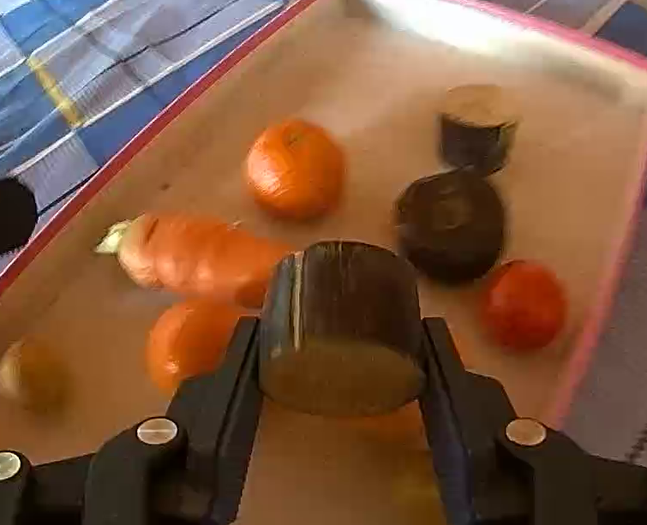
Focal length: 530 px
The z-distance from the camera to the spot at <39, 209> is 249 mm.
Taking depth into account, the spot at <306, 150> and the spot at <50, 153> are 171 mm apart.
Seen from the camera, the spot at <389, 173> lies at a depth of 220 mm.
